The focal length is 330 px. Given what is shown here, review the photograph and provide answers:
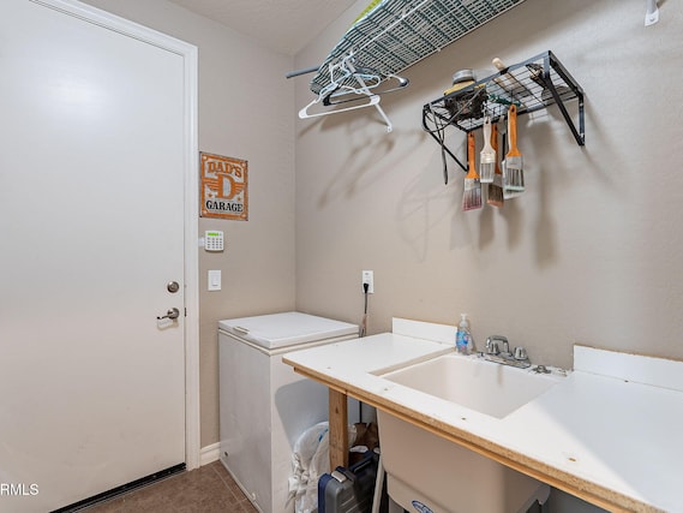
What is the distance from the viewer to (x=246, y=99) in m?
2.29

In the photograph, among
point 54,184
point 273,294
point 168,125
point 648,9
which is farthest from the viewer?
point 273,294

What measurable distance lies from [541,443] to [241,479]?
1.68m

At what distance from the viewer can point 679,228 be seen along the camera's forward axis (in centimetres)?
99

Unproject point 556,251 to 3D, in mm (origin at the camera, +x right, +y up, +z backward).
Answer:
(776, 17, -1223)

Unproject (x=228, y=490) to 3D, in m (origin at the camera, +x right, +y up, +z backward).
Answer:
(-0.61, -1.27, -1.81)

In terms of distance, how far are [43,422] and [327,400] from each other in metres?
1.38

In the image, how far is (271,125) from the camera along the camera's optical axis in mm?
2408

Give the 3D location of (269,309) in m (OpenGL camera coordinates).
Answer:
(-0.52, -0.38, -2.39)

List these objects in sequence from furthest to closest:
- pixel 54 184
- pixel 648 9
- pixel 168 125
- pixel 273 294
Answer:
pixel 273 294
pixel 168 125
pixel 54 184
pixel 648 9

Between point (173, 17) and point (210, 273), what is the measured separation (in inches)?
61.3

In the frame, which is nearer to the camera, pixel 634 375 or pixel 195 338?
pixel 634 375

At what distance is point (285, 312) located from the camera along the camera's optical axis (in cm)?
243

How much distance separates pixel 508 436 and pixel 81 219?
2.04m

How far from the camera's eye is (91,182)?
68.0 inches

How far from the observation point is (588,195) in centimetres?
115

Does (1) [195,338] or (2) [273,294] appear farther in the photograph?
(2) [273,294]

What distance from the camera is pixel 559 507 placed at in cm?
120

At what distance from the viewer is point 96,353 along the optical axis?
1738 millimetres

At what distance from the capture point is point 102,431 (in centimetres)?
174

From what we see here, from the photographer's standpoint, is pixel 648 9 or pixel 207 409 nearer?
pixel 648 9

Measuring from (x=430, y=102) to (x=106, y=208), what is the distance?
67.8 inches

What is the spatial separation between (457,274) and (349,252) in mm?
731
